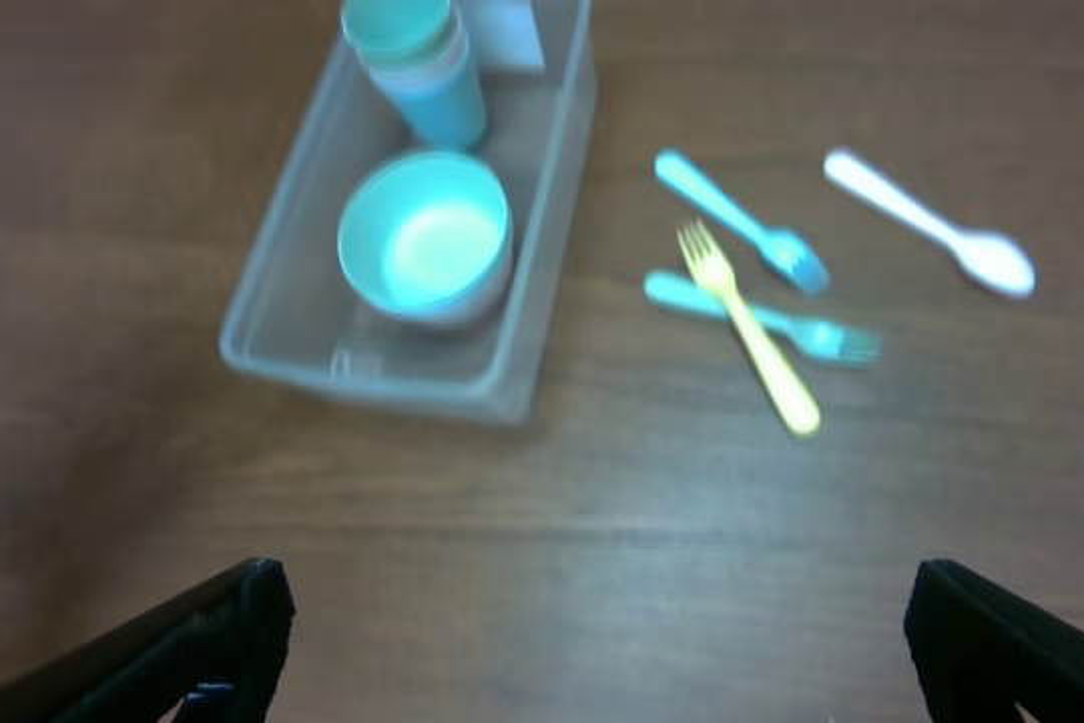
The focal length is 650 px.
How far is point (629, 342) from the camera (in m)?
0.45
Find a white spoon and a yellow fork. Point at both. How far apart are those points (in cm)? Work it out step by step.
White spoon: at (988, 254), depth ≈ 41.8 cm
Yellow fork: at (703, 254), depth ≈ 45.2 cm
Gap in the image plane ≈ 17.9 cm
Depth gap = 45.2 - 41.8 = 3.4 cm
Straight-line distance = √(gap in the image plane² + depth gap²) = √(17.9² + 3.4²) = 18.2 cm
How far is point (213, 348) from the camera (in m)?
0.52
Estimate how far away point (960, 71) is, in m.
0.48
